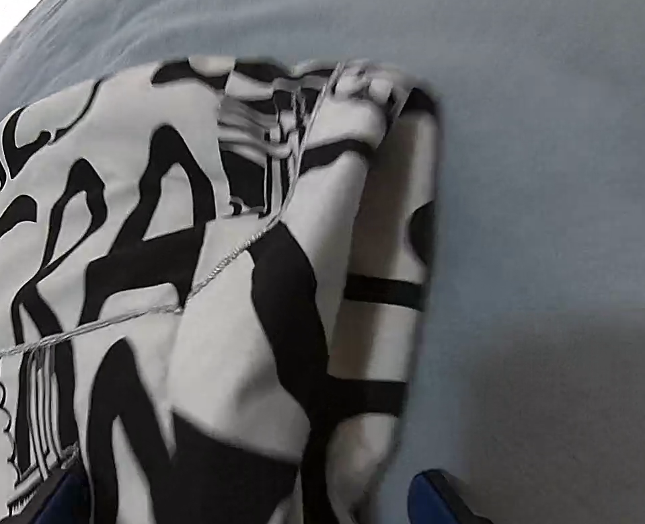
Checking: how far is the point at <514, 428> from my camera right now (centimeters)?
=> Approx. 9 cm.
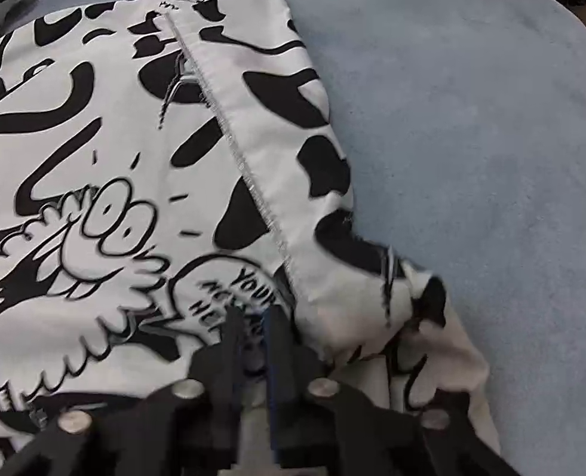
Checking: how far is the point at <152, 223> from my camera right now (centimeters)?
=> Approx. 13 cm.
